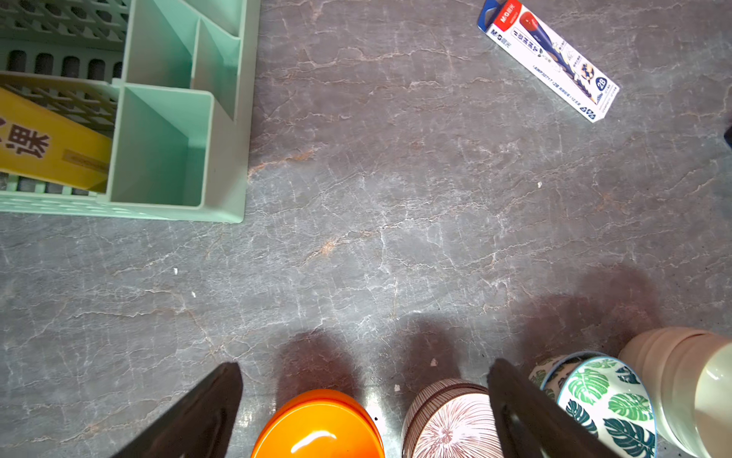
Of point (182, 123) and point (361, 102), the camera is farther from point (361, 102).
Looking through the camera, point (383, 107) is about 12 inches away.
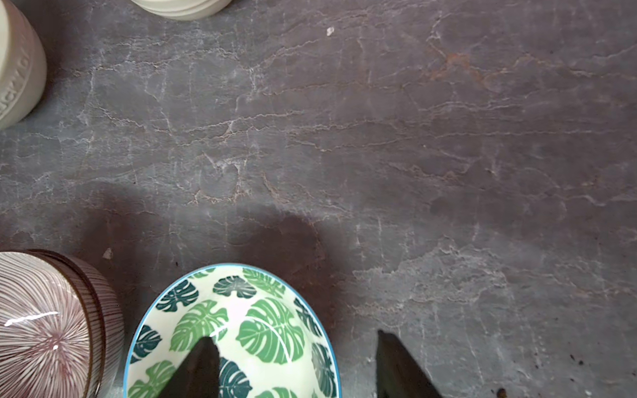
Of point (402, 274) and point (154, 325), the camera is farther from point (402, 274).
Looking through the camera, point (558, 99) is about 9 inches away.
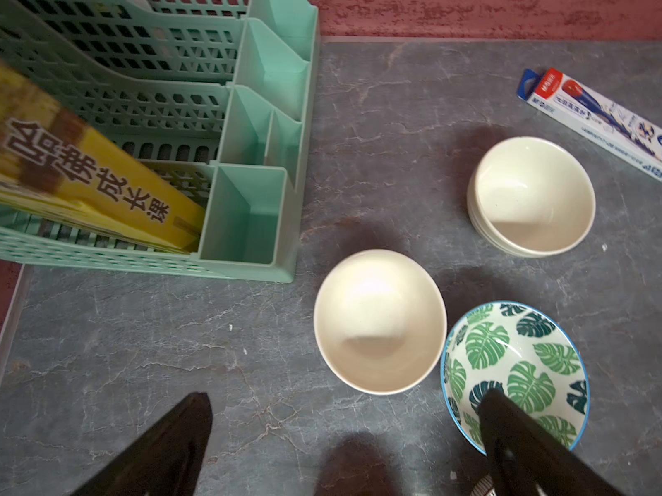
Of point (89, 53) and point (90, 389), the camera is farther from point (89, 53).
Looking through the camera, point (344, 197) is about 13 inches away.
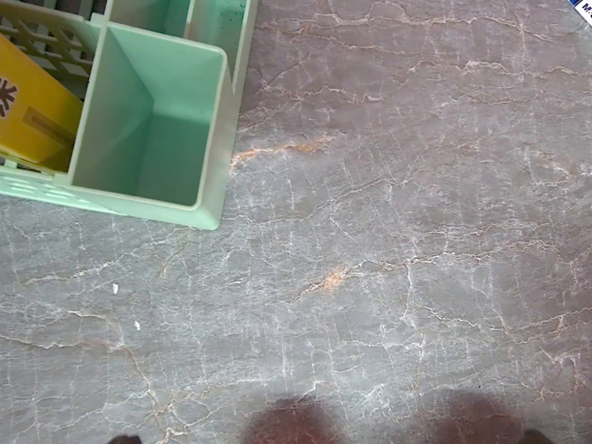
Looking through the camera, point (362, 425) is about 11 inches away.
